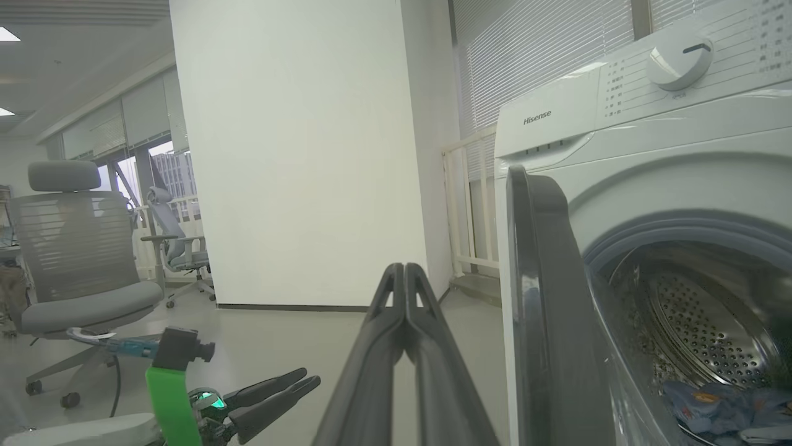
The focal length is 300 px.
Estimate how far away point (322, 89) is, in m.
1.725
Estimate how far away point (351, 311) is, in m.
1.914
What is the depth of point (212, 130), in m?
2.008
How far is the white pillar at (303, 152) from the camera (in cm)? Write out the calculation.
True size ≈ 163.9 cm
Opposite edges: (191, 152), (439, 152)
Size in the image = 439 - 191 = 248 px
Distance from the camera = focal length × true size / size in the image = 300 × 163.9 / 248 = 198.3 cm
